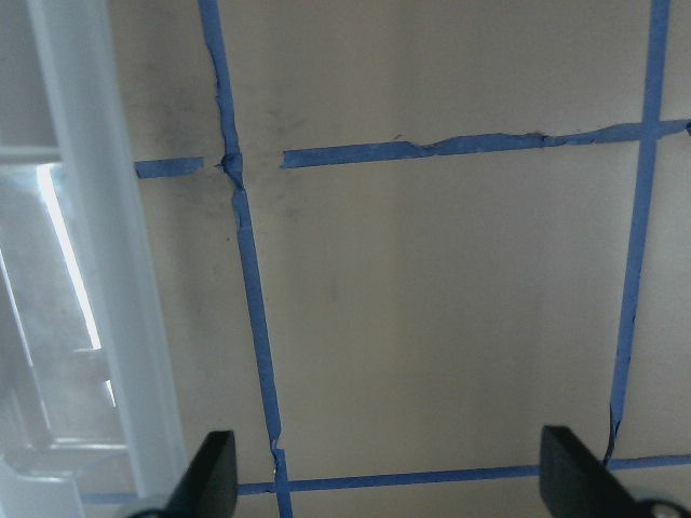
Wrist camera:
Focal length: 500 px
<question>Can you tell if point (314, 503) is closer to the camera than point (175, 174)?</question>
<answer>No.</answer>
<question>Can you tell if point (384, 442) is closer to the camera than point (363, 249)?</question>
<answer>No.</answer>
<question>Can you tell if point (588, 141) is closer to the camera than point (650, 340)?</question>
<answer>Yes.</answer>
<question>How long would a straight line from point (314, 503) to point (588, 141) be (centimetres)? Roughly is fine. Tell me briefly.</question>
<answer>The distance is about 32 centimeters.</answer>
